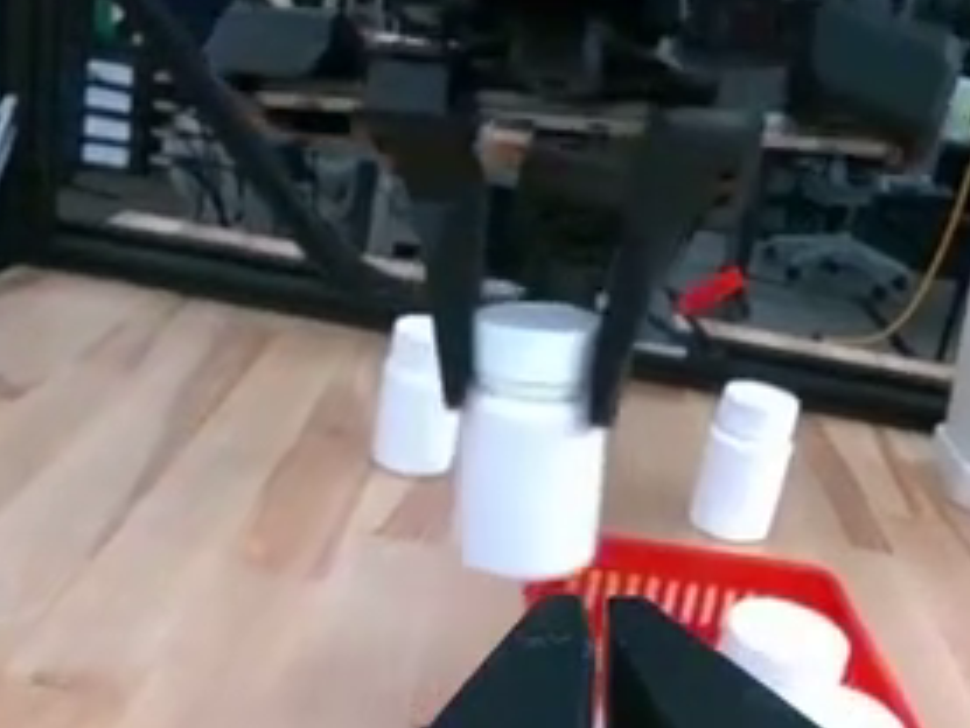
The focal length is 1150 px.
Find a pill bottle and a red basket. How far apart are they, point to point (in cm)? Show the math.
Pill bottle: pixel (414, 435), depth: about 55.3 cm
Red basket: pixel (695, 579), depth: about 40.2 cm
Difference in the image plane: about 12.4 cm
Depth difference = 55.3 - 40.2 = 15.1 cm
Straight-line distance = sqrt(difference in the image plane^2 + depth difference^2) = sqrt(12.4^2 + 15.1^2) = 19.5 cm
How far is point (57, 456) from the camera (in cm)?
50.8
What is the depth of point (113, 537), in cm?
45.3
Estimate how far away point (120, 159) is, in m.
0.779
